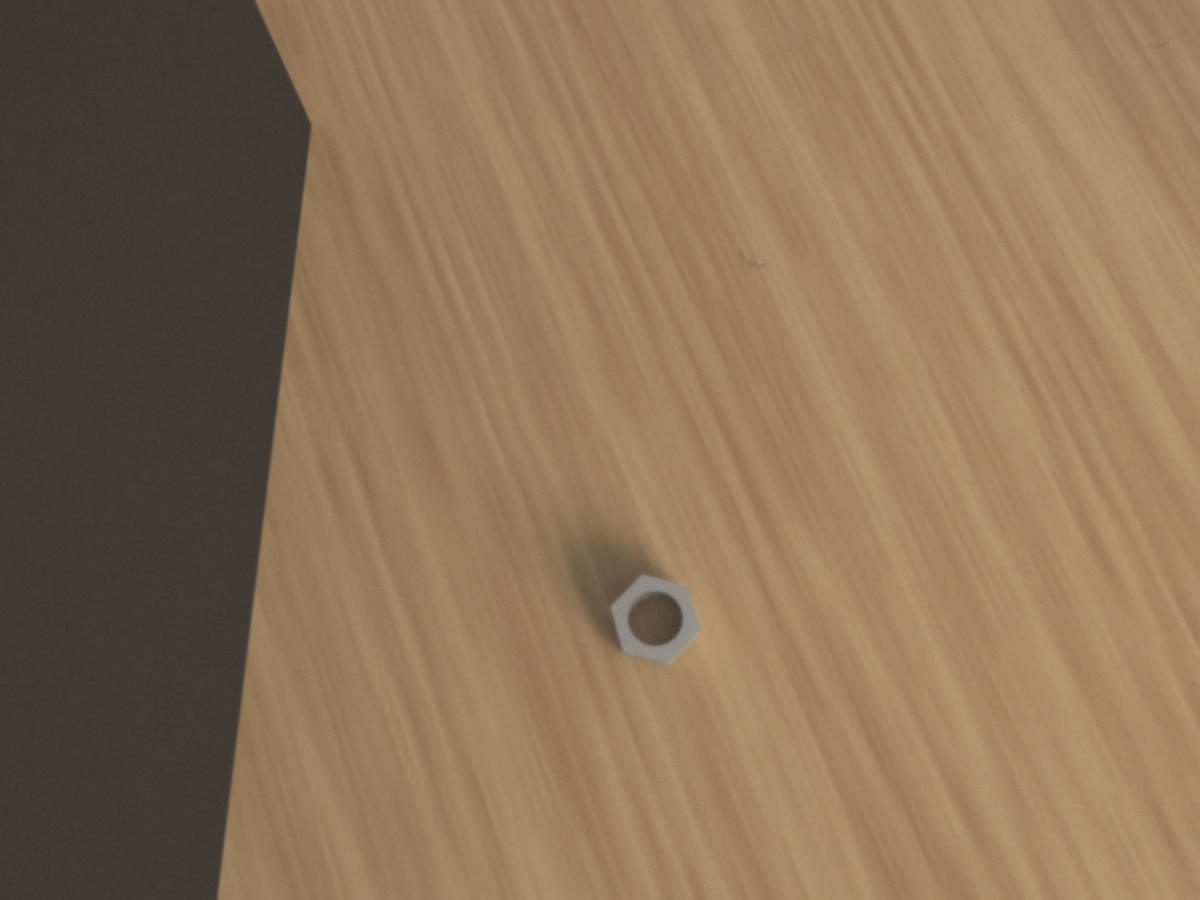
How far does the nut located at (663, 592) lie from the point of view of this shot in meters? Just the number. 0.197
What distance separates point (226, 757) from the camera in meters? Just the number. 0.193
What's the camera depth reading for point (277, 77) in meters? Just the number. 0.207
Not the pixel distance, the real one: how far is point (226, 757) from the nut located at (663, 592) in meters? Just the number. 0.074
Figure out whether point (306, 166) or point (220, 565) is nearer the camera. point (220, 565)
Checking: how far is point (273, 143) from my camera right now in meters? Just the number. 0.206
